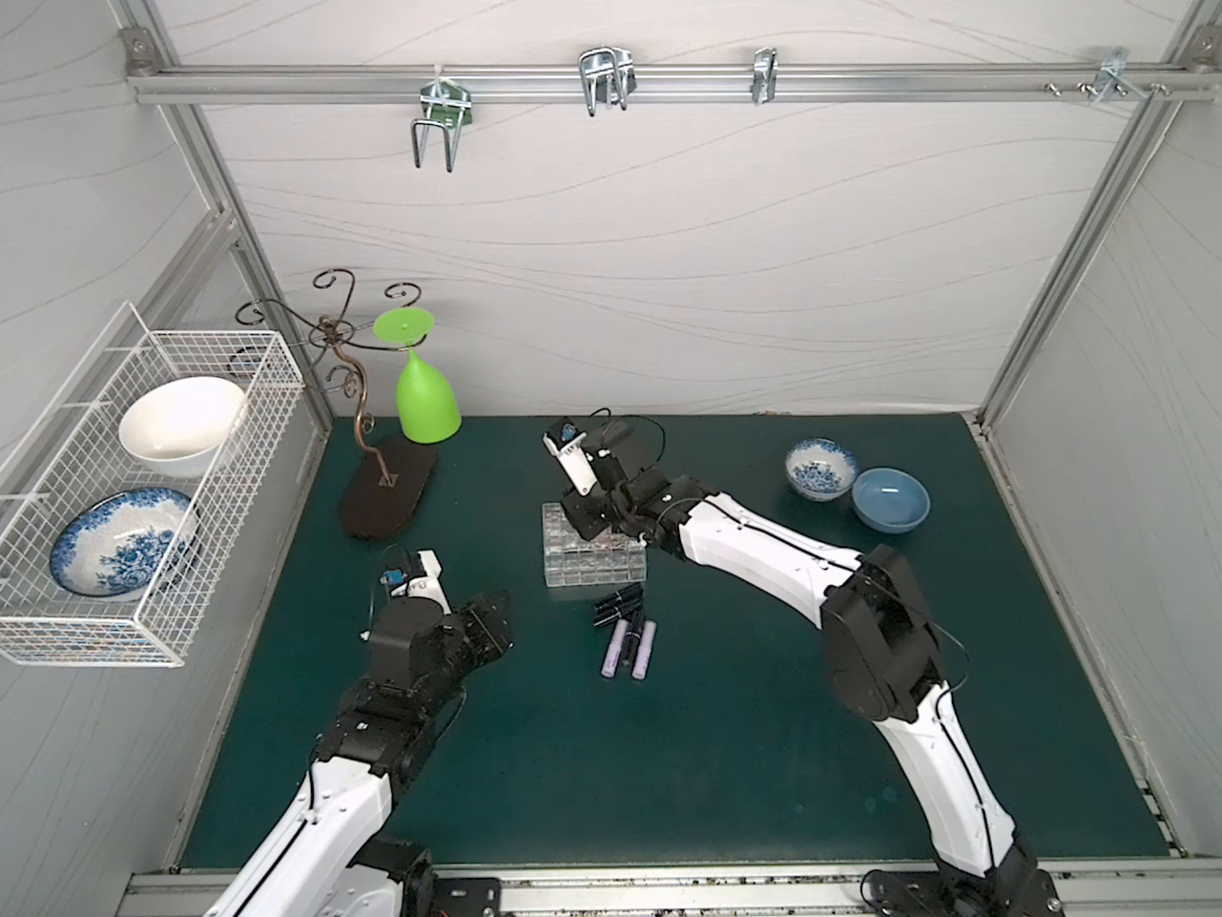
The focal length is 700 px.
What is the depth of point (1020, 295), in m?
1.10
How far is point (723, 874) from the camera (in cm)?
78.1
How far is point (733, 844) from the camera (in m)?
0.80
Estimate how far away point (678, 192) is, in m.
0.95
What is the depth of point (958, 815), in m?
0.63
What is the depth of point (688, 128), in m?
0.90
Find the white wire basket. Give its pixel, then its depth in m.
(103, 532), 0.646 m
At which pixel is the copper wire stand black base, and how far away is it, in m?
(381, 496), 1.111 m
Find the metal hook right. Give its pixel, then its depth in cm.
(1111, 72), 78.8 cm
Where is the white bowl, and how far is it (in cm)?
(196, 415), 73.6 cm
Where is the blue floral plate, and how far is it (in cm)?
(118, 542), 65.7 cm
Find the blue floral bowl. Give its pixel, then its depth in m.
(820, 470), 1.144 m
